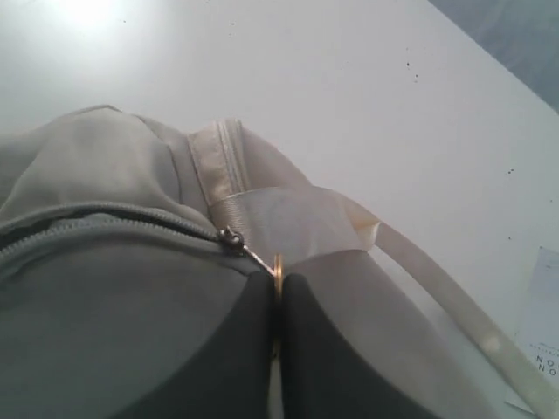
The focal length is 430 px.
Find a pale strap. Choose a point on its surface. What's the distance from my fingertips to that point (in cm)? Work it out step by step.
Where the fingertips would meet: pixel (276, 305), depth ≈ 12.0 cm
Pale strap: pixel (428, 279), depth ≈ 31.6 cm
Ahead = object depth − fingertip depth = 31.6 − 12.0 = 19.6 cm
Right of the fingertips ≈ 11.0 cm
Down from the fingertips ≈ 3.3 cm
Straight-line distance = √(ahead² + right² + down²) = √(19.6² + 11.0² + 3.3²) = 22.7 cm
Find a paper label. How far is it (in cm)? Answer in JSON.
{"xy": [546, 350], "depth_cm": 28.6}
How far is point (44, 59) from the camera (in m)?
0.459
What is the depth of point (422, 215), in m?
0.341
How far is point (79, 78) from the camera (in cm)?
44.1
